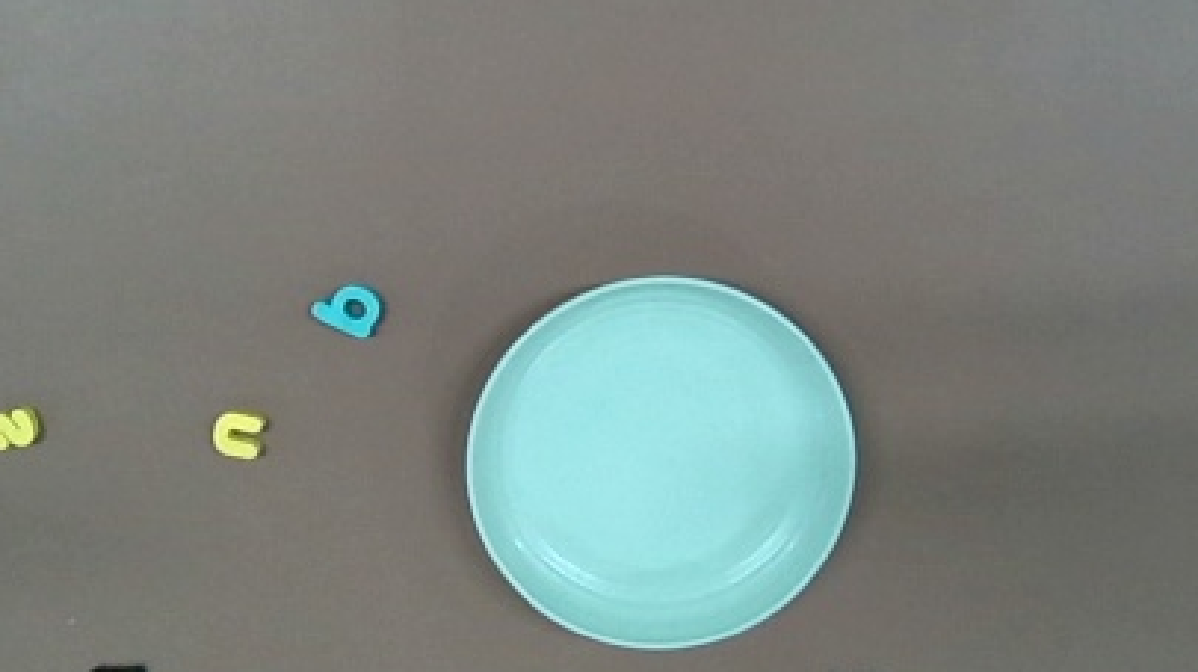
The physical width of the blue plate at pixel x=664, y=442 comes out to twenty centimetres.
